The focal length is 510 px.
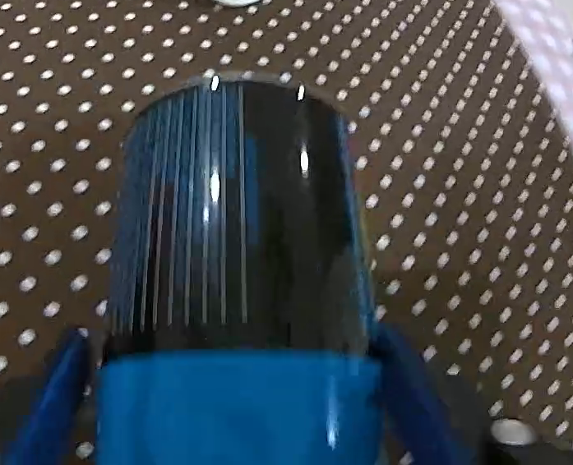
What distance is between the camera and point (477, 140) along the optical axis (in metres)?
0.220

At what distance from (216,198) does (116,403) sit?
0.045 metres

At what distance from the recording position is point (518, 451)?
7.2cm

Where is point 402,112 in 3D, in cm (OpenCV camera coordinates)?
(5.1, -5.2, 21.3)

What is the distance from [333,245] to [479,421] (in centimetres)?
4.6

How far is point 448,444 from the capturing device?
0.076 meters

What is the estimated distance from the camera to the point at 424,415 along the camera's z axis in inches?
3.35

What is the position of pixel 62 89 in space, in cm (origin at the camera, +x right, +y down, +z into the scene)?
(-8.4, -5.4, 17.1)

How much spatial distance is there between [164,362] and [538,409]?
0.152 metres

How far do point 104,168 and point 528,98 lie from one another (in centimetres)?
21.7

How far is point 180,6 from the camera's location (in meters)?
0.207

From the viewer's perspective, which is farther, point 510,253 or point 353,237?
point 510,253

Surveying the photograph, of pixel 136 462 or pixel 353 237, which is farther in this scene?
pixel 353 237

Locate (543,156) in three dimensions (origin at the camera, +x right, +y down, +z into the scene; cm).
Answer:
(13.0, -3.6, 22.9)

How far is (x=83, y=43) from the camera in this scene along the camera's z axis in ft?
0.594

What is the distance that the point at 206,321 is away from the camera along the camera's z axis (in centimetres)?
9.0

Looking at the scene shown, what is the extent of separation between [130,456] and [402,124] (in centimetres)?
17.2

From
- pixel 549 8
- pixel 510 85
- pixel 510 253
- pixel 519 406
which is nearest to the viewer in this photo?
pixel 519 406

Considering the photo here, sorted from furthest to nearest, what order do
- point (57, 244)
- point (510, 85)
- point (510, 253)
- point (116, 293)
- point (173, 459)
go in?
point (510, 85) → point (510, 253) → point (57, 244) → point (116, 293) → point (173, 459)

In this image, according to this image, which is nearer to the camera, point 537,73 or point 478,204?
point 478,204

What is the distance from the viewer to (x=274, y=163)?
0.338 feet

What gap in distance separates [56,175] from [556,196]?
0.217 m

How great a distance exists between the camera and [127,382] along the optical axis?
0.090 metres
